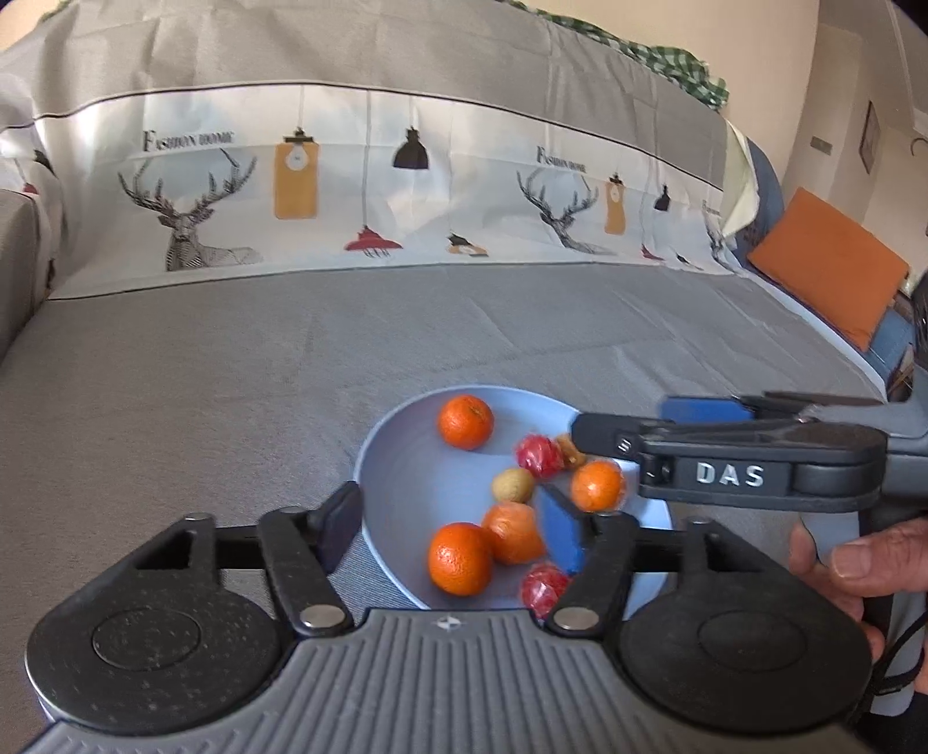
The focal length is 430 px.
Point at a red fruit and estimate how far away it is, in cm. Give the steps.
Location: (539, 454)
Edge pixels: (520, 442), (561, 470)
Size in pixels = √((561 − 520)² + (470 − 442)²) = 50 px
Actual size ≈ 3.3 cm
Depth = focal length × actual size ÷ size in pixels = 430 × 3.3 ÷ 50 = 28.4 cm
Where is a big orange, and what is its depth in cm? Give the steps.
Location: (459, 551)
Edge pixels: (427, 559), (492, 559)
Size in pixels = 492 − 427 = 65 px
Actual size ≈ 3.2 cm
Depth = focal length × actual size ÷ size in pixels = 430 × 3.2 ÷ 65 = 21.2 cm
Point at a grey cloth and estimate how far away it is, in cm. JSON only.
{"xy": [233, 399], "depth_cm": 29.5}
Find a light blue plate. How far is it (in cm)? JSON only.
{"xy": [420, 485], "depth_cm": 26.4}
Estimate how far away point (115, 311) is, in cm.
34.0
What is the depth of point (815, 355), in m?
0.668
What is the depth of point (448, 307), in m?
0.468
